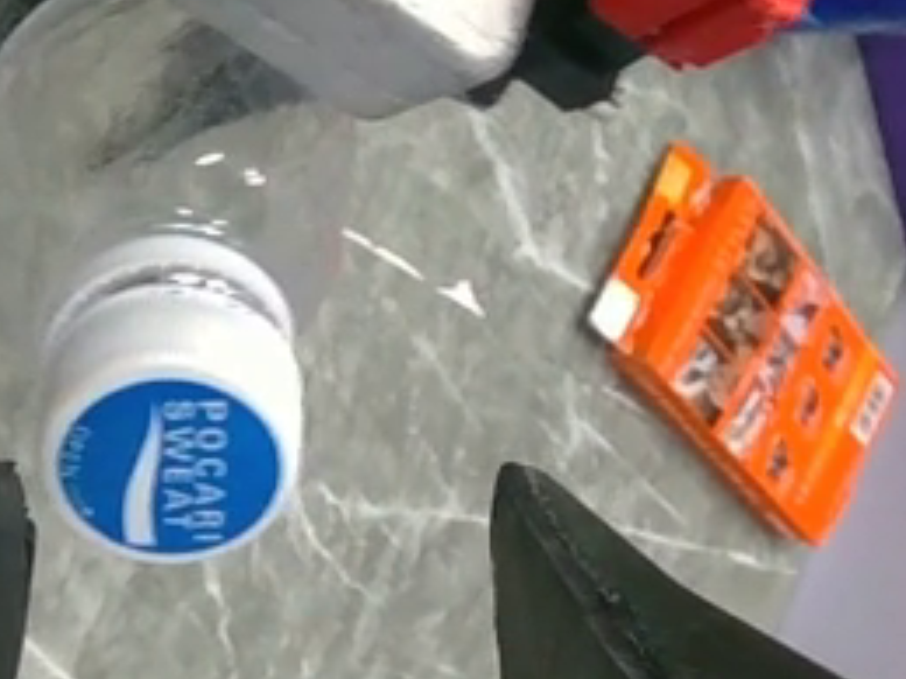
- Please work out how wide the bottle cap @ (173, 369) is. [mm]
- 29 millimeters
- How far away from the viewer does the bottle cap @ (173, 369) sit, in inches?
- 5.8 inches
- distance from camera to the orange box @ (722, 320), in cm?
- 61.1 centimeters
